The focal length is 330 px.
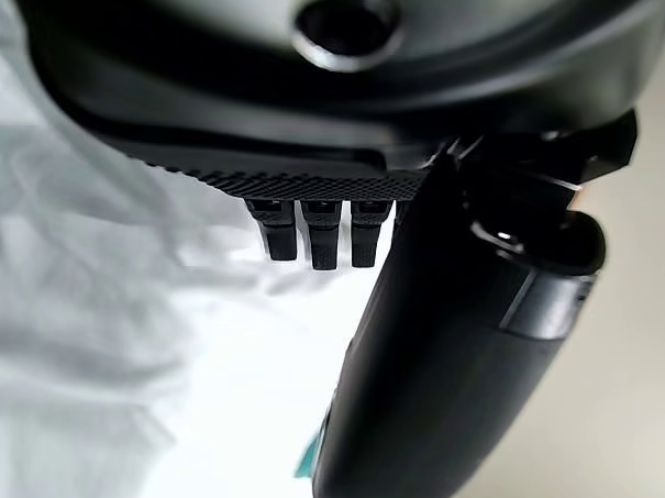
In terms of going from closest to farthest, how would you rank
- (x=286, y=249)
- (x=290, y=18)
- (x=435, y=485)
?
(x=290, y=18) → (x=435, y=485) → (x=286, y=249)

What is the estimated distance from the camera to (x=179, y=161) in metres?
0.07

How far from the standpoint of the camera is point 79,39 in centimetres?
4.8

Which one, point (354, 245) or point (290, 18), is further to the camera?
point (354, 245)

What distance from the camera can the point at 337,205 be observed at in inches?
5.51

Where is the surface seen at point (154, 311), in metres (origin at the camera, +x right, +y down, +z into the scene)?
(-0.104, 0.037, 0.200)

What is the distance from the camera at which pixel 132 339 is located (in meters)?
0.20

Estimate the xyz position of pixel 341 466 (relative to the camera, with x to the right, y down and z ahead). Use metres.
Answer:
(0.002, 0.047, 0.070)

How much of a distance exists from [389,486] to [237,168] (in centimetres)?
7.3

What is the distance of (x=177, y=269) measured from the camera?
197mm

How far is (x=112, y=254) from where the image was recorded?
0.655 ft

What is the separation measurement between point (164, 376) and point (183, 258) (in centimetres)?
7.8

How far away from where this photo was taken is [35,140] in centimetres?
20.2

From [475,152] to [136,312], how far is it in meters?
0.21

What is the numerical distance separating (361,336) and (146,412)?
0.21m

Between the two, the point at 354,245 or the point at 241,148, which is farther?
the point at 354,245

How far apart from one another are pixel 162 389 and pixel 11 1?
23.8cm

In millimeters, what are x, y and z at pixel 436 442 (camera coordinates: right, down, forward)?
(19, 36, 59)

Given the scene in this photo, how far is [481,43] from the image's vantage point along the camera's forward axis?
43 millimetres

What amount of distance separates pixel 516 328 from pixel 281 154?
5.0 cm

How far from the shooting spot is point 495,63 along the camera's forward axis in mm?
44

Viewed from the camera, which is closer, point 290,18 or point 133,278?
point 290,18

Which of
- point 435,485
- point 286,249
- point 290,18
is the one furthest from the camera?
point 286,249
